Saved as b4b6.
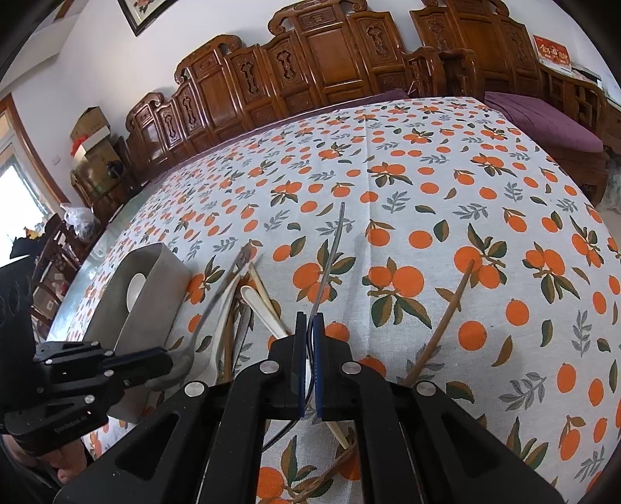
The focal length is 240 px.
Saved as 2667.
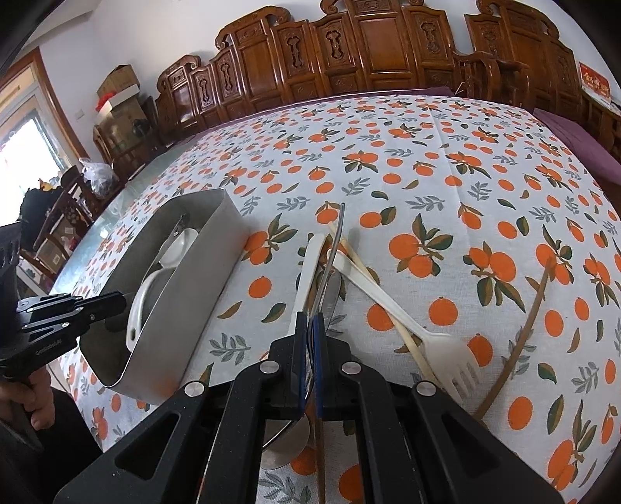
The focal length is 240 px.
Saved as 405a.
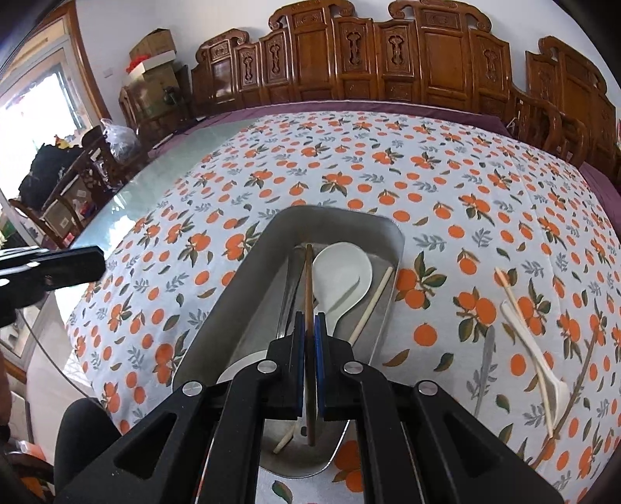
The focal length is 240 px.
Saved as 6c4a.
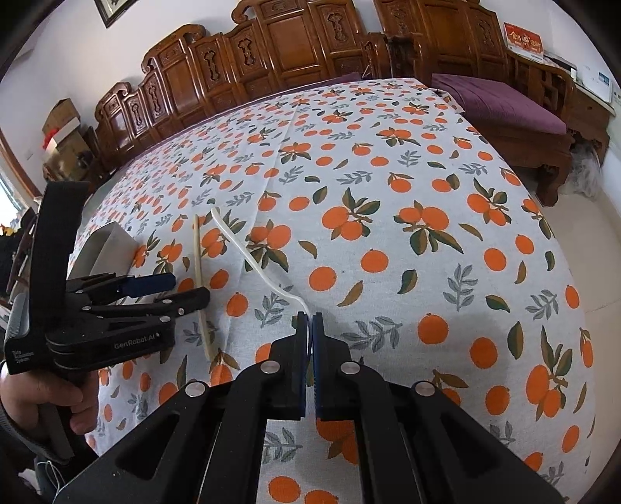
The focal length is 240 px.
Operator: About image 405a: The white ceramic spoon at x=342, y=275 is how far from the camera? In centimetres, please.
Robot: The white ceramic spoon at x=342, y=275 appears at a camera distance of 21.2 centimetres.
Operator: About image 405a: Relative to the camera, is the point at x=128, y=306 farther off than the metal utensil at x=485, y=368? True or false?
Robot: True
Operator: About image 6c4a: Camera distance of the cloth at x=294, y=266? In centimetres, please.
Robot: The camera sees the cloth at x=294, y=266 at a depth of 19.6 centimetres.
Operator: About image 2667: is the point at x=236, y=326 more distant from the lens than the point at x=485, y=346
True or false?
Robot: True
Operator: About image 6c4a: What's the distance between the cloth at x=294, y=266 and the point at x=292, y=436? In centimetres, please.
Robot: The straight-line distance between the cloth at x=294, y=266 and the point at x=292, y=436 is 13.0 centimetres.
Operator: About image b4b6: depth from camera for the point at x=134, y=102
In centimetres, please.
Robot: The point at x=134, y=102 lies at roughly 118.5 centimetres from the camera.
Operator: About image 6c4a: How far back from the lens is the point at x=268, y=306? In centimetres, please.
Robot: The camera depth at the point at x=268, y=306 is 18.1 centimetres.
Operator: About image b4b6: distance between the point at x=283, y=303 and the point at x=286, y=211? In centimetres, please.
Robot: Taking depth into account, the point at x=283, y=303 and the point at x=286, y=211 are 13.2 centimetres apart.
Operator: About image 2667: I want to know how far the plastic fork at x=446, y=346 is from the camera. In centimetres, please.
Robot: As far as I can tell, the plastic fork at x=446, y=346 is 11.3 centimetres from the camera.
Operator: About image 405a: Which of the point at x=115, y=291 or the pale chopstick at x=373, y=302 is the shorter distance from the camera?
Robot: Of the pale chopstick at x=373, y=302 and the point at x=115, y=291, the one nearer the lens is the pale chopstick at x=373, y=302.
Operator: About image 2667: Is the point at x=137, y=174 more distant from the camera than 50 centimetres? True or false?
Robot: True
